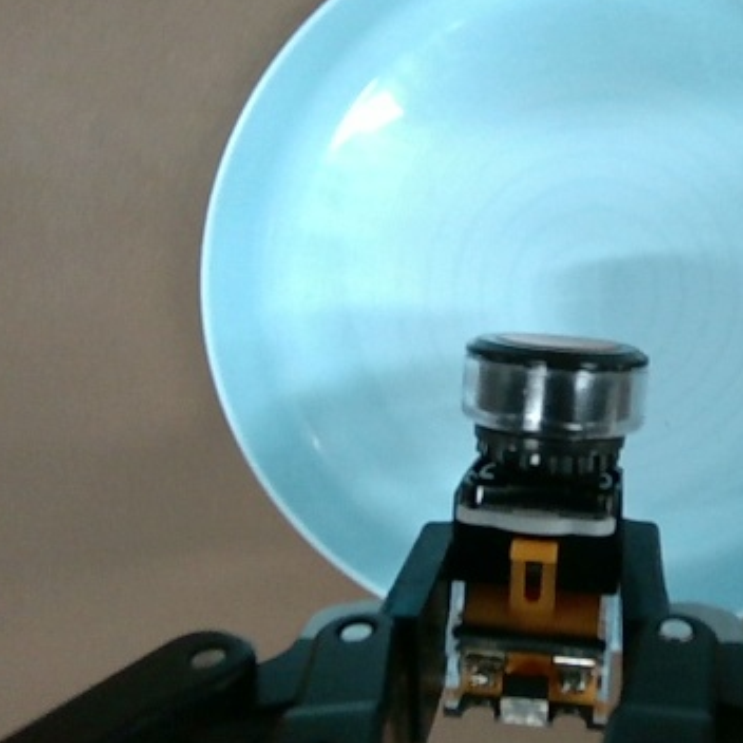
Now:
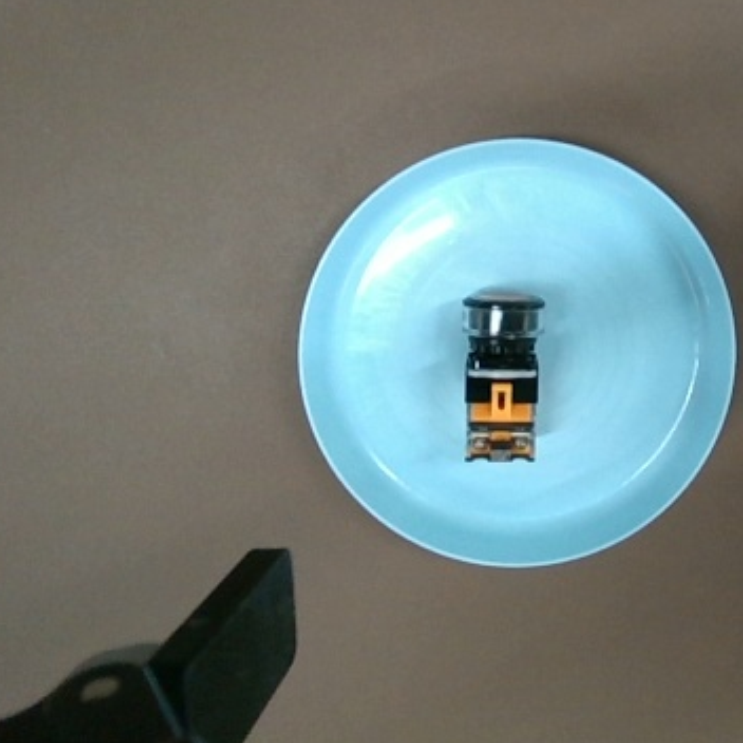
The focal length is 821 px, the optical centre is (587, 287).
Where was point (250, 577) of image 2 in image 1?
on the gripper
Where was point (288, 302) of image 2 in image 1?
[210, 127]
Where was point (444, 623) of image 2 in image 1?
hidden
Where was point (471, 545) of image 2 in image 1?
hidden
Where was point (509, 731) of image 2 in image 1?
out of view
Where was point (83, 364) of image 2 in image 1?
out of view
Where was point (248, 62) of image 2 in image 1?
out of view
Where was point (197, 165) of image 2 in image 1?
out of view
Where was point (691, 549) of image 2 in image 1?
out of view
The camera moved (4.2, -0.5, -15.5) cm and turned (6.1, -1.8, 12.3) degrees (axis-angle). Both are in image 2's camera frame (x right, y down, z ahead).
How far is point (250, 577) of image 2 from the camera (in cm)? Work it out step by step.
Match in image 1: it moves with the camera, so can't triangulate
Estimated depth ≈ 13.6 cm
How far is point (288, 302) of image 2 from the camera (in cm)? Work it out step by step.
Match in image 1: (210, 127)
Lens distortion: small
Without the rotation = (210, 127) rotated by (-6.1, 1.8, -12.3) degrees = (229, 296)
Parallax in x = 229 − 288 = -59 px
Pixels from centre = 229 − 587 = -358 px
Depth = (focal length × move right − pixels from centre × move ahead) / parallax = (821 × 4.2 − (-358) × (-15.5)) / (-59) = (3448.2 − 5549) / (-59) = -2100.8 / (-59) = 35.6 cm
